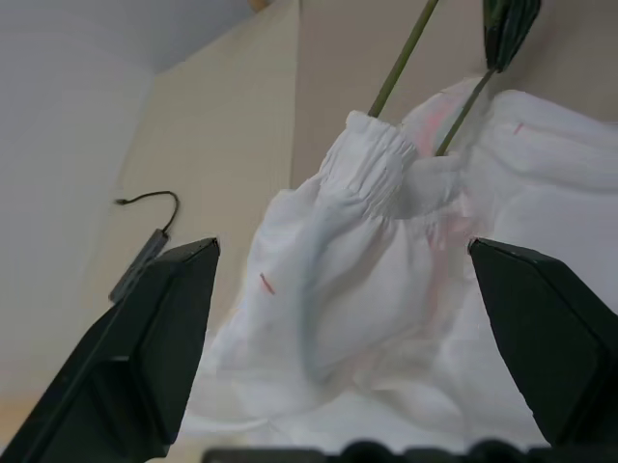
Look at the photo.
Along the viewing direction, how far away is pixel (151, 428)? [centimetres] 6.6 cm
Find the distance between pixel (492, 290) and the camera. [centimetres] 9.5 cm
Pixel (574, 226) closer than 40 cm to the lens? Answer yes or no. yes
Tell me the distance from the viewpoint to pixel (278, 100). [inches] 20.4 in
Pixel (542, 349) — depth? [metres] 0.074 m
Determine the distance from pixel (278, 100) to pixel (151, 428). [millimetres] 500 mm
